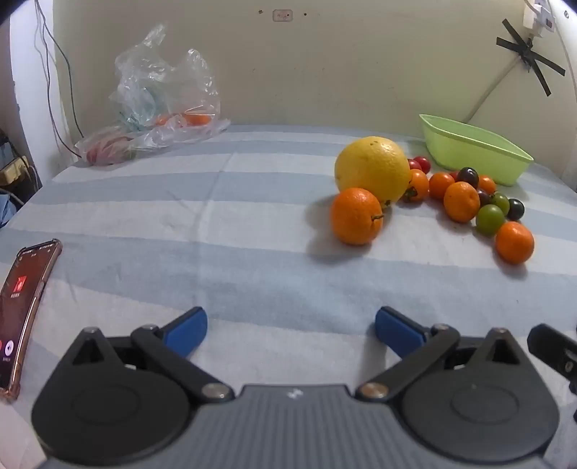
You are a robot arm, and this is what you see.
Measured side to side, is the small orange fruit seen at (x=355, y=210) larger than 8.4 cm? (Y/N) N.
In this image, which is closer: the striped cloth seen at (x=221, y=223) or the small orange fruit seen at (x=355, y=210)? small orange fruit
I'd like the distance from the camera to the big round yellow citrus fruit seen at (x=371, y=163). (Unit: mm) 198
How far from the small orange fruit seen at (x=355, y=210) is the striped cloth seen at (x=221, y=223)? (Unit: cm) 11.5
